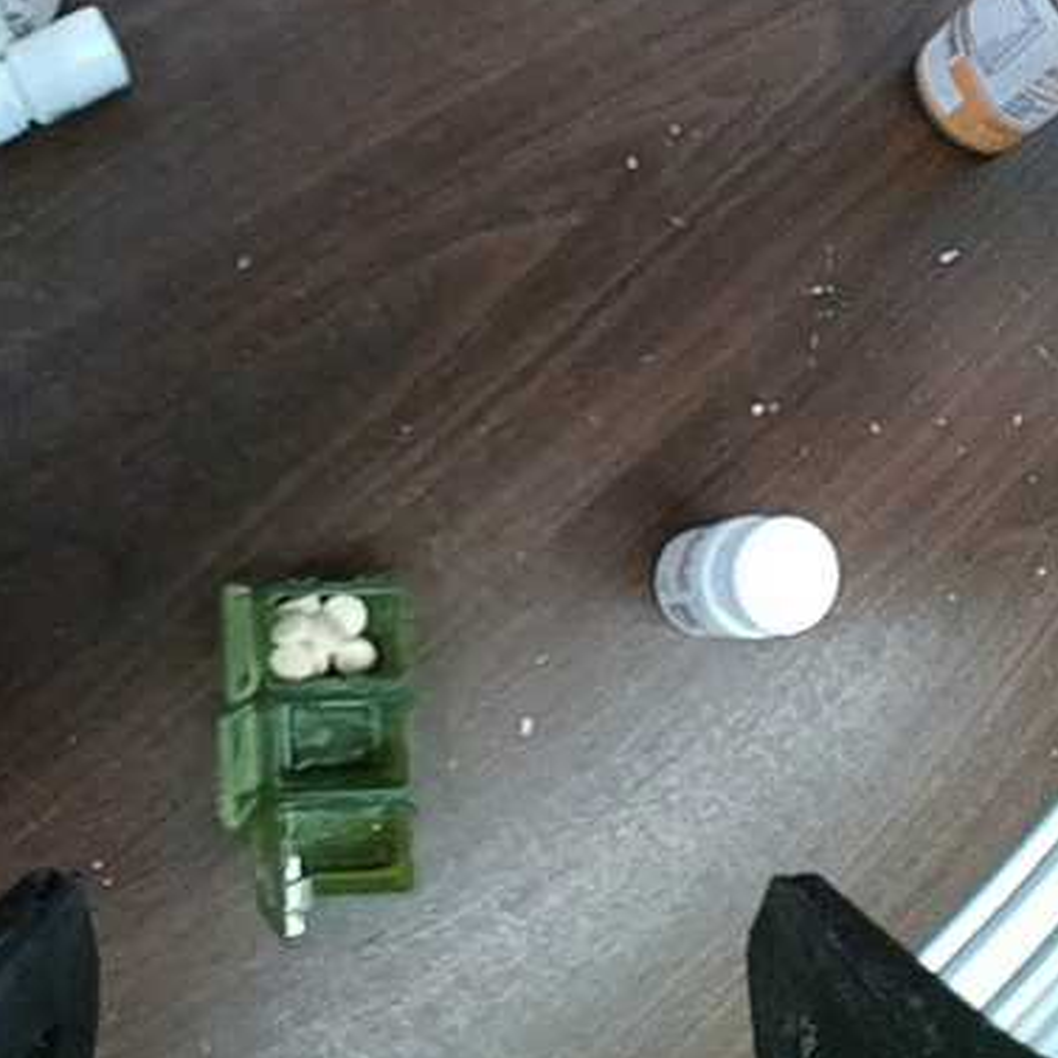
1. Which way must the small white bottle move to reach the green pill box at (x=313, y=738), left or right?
Left
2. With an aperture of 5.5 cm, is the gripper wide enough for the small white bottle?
Yes
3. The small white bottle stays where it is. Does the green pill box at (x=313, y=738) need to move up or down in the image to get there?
Up
